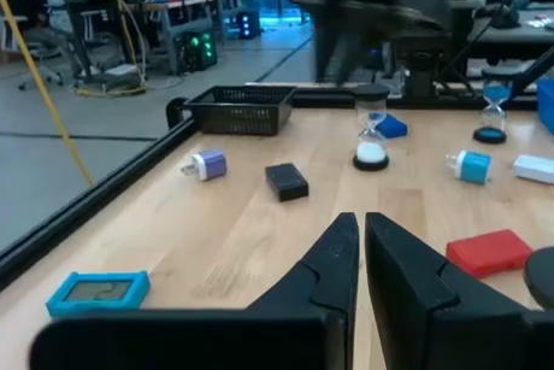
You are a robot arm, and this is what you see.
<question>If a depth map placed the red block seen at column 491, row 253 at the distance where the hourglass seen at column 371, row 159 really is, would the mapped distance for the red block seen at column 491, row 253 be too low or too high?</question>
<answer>too high</answer>
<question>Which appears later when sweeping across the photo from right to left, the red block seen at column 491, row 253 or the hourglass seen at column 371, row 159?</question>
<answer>the hourglass</answer>
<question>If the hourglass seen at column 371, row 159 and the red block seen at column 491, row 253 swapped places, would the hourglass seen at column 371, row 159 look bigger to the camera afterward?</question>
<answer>yes</answer>
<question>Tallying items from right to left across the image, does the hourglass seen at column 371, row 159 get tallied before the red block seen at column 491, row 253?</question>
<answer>no</answer>
